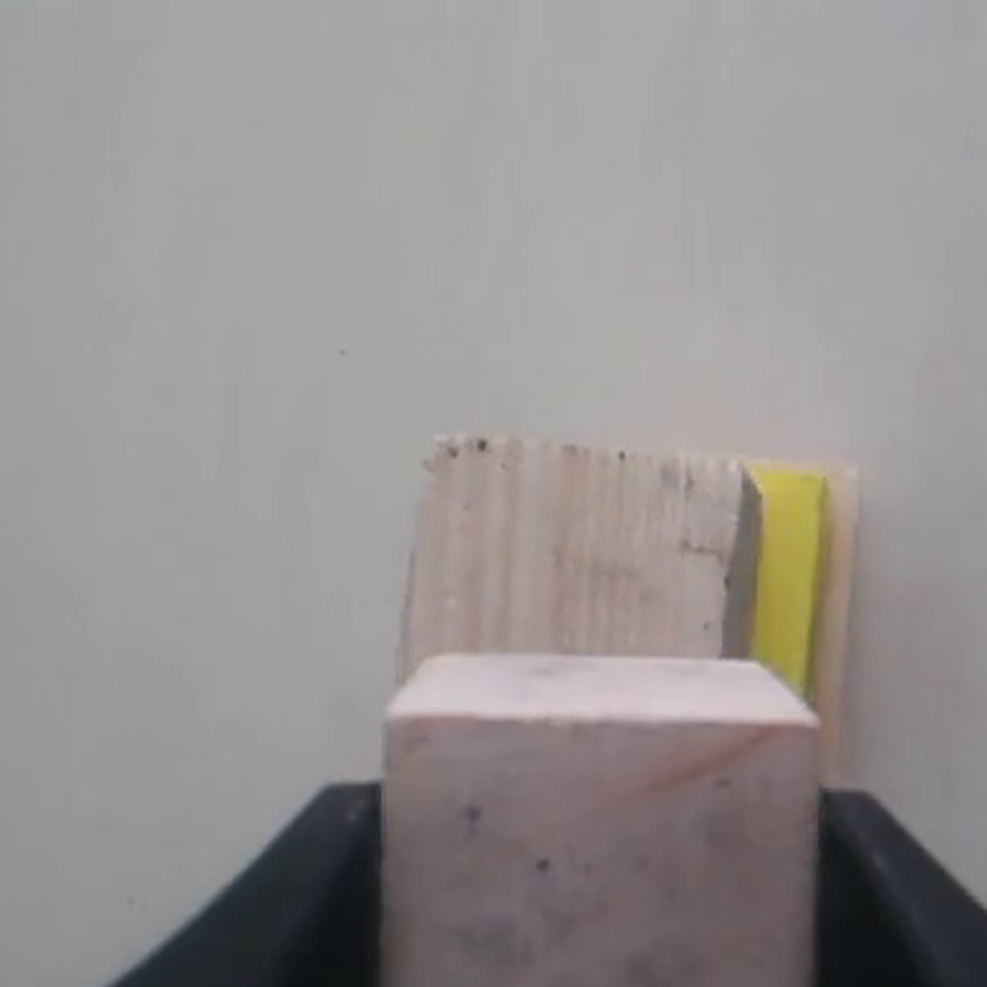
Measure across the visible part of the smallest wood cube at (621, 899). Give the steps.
Actual size ≈ 3.8 cm
Edges: (381, 894), (813, 903)
Apparent size = √((813 - 381)² + (903 - 894)²) = 432 px
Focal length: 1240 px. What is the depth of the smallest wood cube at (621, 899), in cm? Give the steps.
Distance from the camera = focal length · actual size / apparent size = 1240 · 3.8 / 432 = 10.9 cm
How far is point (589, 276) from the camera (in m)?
0.389
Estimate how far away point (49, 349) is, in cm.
42.8
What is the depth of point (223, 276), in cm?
41.6
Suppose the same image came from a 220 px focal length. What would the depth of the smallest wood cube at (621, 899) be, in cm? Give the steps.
Distance from the camera = focal length · actual size / apparent size = 220 · 3.8 / 432 = 1.9 cm
